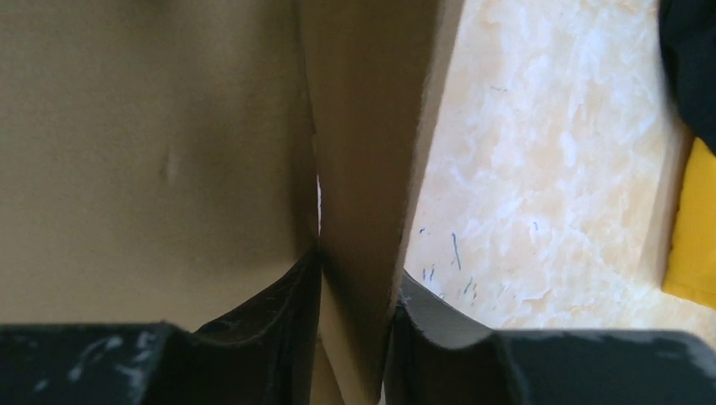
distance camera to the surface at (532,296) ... 25 centimetres
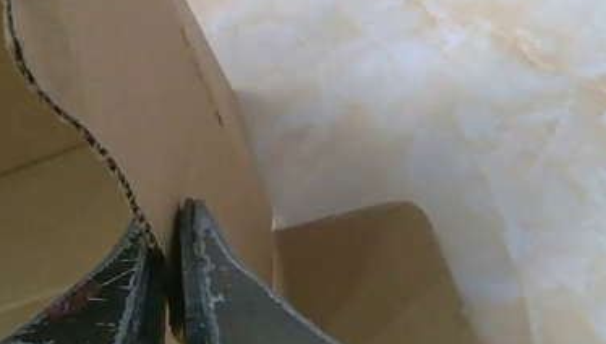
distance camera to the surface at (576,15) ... 26 centimetres
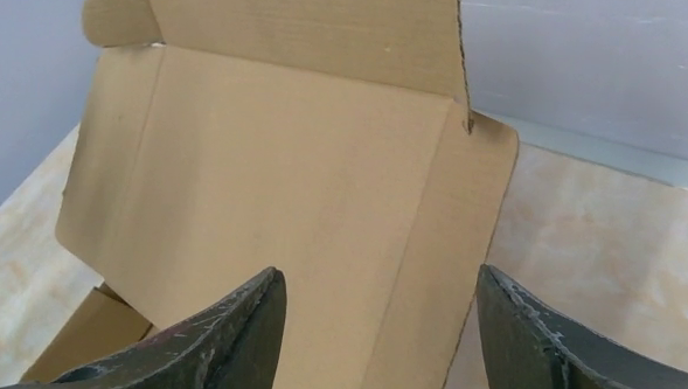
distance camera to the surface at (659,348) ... 24 centimetres
